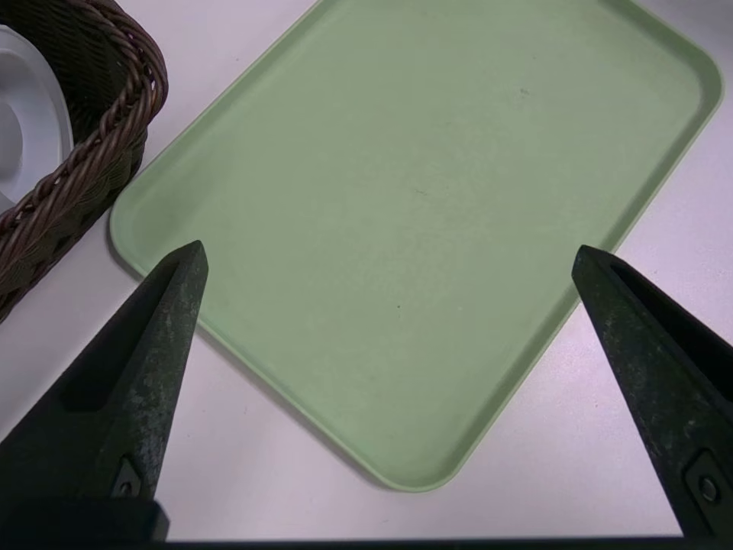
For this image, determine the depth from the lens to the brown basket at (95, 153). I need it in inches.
It's 8.8 in away.

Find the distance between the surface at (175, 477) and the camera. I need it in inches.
The depth is 11.2 in.

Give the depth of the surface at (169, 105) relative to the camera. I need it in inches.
Around 13.5 in.

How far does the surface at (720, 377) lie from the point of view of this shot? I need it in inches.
Close to 3.4 in.

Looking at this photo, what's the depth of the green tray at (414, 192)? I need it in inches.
Somewhere near 13.2 in.

